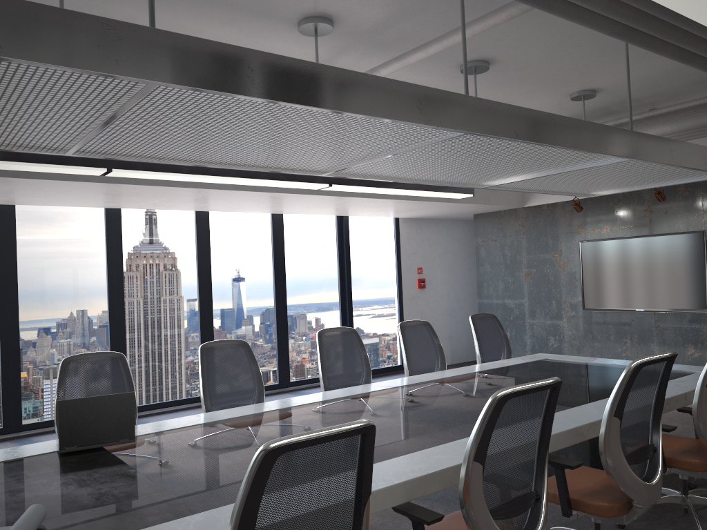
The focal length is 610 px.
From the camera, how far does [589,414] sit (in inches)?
136

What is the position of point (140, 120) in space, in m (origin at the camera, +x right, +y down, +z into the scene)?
(-0.94, -0.64, 2.70)

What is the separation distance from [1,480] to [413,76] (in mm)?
4335

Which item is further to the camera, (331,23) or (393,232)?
(393,232)

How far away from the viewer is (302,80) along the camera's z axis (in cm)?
253

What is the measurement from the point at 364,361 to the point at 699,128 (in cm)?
370

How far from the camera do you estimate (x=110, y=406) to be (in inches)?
125

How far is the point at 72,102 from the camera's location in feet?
7.89

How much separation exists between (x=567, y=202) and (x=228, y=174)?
5.35m

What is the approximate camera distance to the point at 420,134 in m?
3.22

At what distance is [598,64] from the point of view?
211 inches

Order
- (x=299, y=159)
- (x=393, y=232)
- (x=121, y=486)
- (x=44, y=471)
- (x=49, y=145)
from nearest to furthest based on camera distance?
(x=121, y=486) < (x=44, y=471) < (x=49, y=145) < (x=299, y=159) < (x=393, y=232)

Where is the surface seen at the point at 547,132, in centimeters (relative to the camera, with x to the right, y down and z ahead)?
(112, -76, 354)

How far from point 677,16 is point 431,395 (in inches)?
105

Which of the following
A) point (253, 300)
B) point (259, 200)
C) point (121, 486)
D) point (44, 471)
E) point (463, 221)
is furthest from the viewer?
point (463, 221)

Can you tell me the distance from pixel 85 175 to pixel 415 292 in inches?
240

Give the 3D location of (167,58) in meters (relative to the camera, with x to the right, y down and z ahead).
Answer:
(-0.66, -0.74, 2.18)

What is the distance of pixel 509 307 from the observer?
31.0ft

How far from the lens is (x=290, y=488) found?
178 centimetres

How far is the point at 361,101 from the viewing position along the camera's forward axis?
2710 millimetres

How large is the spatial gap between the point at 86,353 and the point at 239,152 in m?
1.75

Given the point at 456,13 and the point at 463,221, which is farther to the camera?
the point at 463,221

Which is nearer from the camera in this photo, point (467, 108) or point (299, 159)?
point (467, 108)
